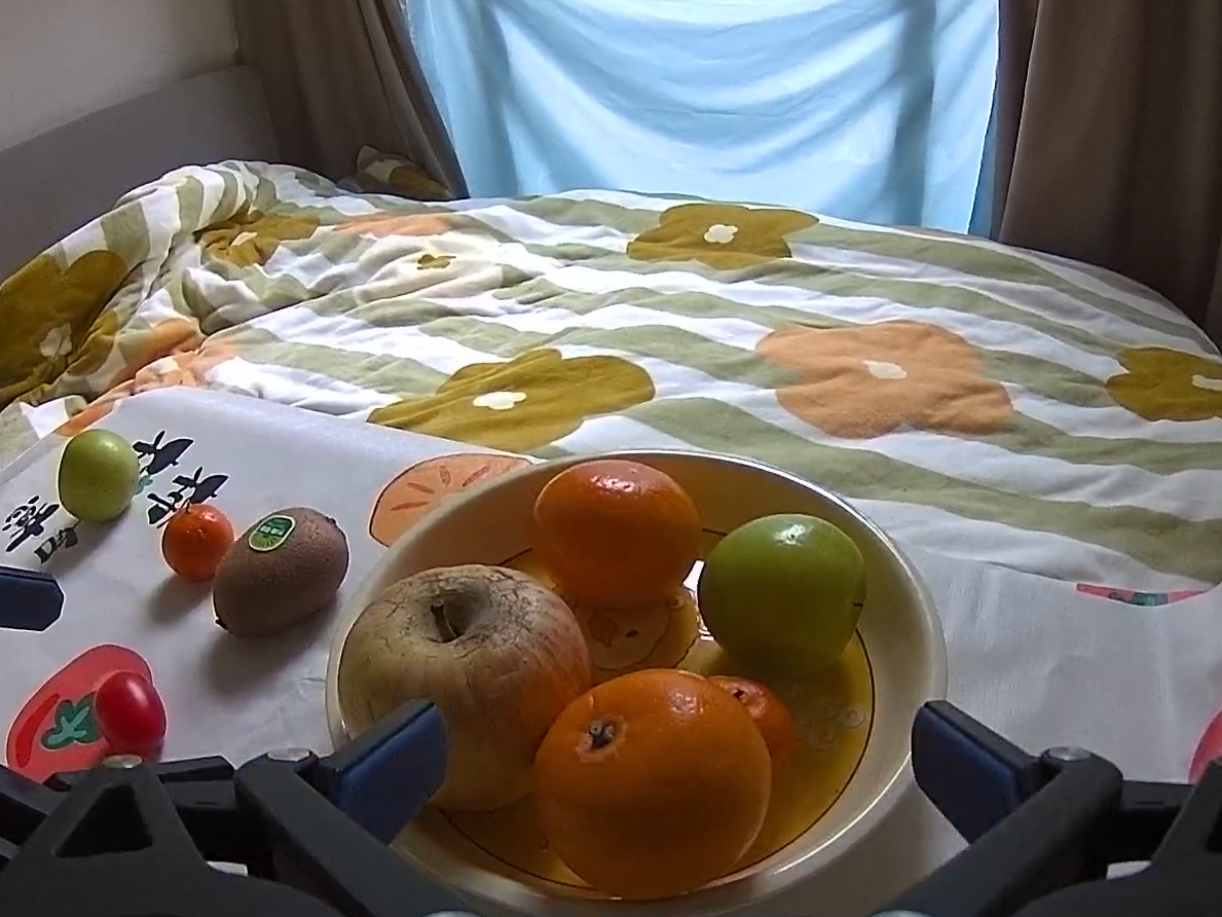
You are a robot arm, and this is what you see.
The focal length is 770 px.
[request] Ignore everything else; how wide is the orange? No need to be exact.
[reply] roughly 0.05 metres
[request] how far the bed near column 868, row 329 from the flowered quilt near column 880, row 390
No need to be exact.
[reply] roughly 0.15 metres
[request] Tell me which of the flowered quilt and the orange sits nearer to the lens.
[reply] the orange
